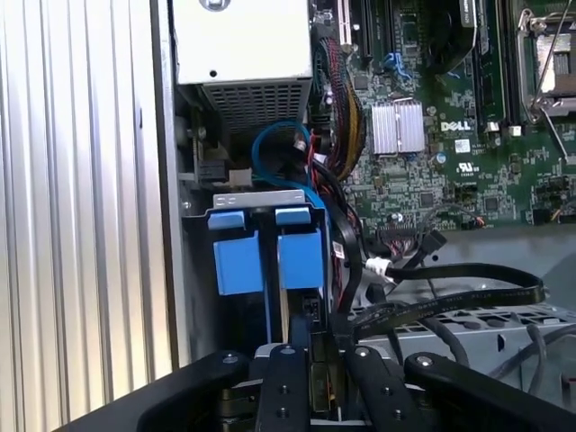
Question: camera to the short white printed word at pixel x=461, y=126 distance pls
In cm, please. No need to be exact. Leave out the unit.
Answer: 31

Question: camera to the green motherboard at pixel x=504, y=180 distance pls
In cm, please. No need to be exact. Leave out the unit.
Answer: 31

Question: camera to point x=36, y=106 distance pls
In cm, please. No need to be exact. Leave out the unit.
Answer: 32

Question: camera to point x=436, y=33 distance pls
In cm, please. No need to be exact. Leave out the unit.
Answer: 27

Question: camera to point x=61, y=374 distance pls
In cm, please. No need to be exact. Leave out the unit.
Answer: 32

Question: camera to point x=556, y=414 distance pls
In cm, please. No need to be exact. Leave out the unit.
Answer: 8

